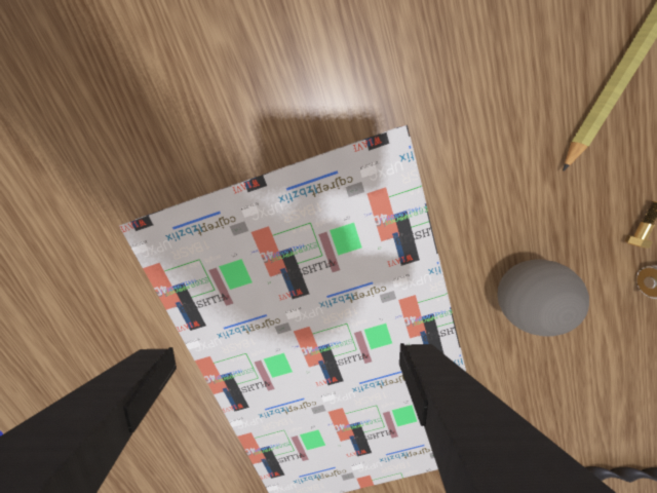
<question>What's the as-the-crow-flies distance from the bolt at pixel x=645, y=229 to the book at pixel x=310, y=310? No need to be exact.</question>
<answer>18 centimetres.</answer>
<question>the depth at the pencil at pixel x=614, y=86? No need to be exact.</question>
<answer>15 centimetres.</answer>
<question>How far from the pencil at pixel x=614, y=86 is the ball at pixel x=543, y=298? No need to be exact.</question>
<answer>10 centimetres.</answer>
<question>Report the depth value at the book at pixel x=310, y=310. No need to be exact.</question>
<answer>17 centimetres.</answer>
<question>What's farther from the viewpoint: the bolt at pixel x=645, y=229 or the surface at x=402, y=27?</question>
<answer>The bolt at pixel x=645, y=229.</answer>
